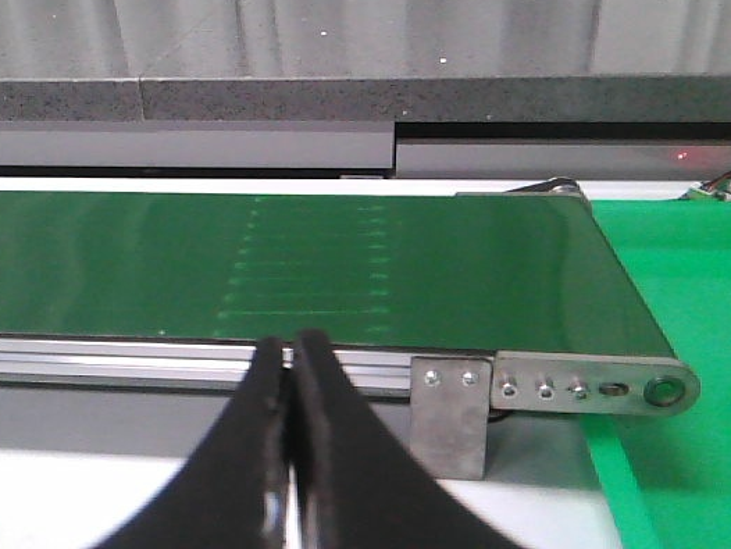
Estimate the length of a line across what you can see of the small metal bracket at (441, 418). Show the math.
Real span ≈ 3.2 cm
Endpoints: (412, 418), (487, 418)
Span in pixels = 487 − 412 = 75 px
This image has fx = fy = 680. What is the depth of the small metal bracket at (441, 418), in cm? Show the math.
Distance from the camera = focal length × real span / span in pixels = 680 × 3.2 / 75 = 29.0 cm
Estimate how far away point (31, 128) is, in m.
0.621
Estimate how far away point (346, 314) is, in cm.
32.0
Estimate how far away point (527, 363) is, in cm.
28.5
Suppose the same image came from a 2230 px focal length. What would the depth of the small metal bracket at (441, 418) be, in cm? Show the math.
Distance from the camera = focal length × real span / span in pixels = 2230 × 3.2 / 75 = 95.1 cm
